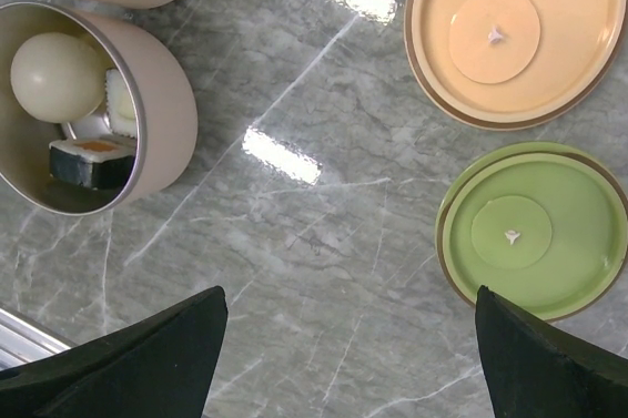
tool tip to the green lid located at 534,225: 15.6 centimetres
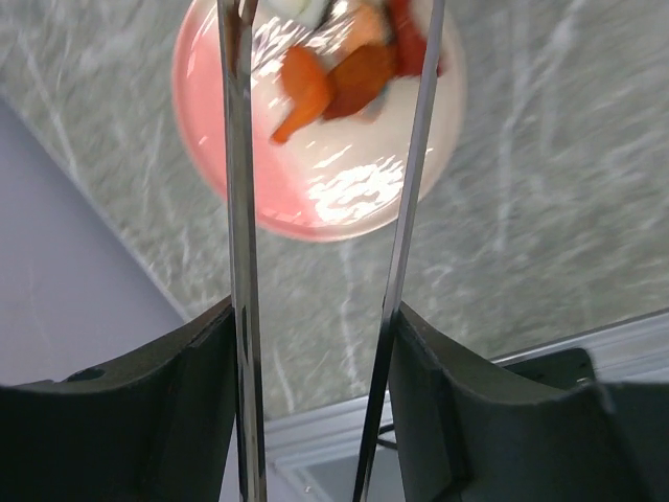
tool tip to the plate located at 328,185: 19.5 centimetres
